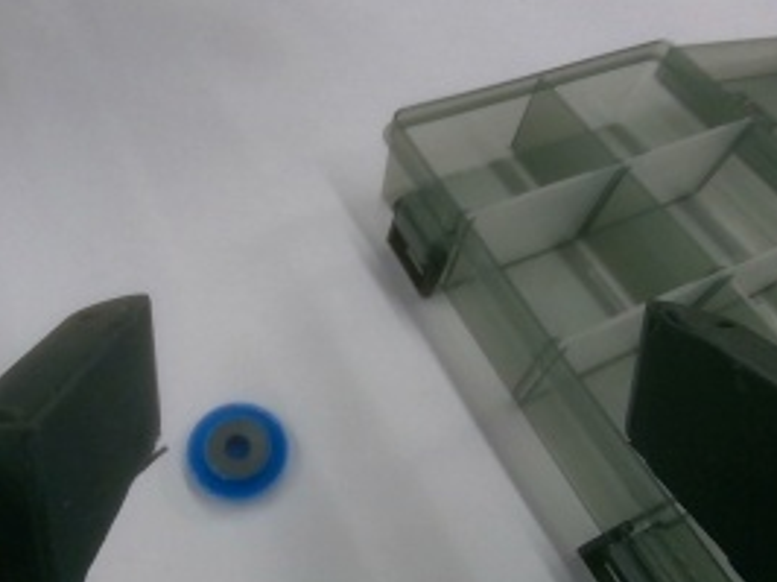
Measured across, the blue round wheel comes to 0.029 m.
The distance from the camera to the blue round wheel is 0.186 m.
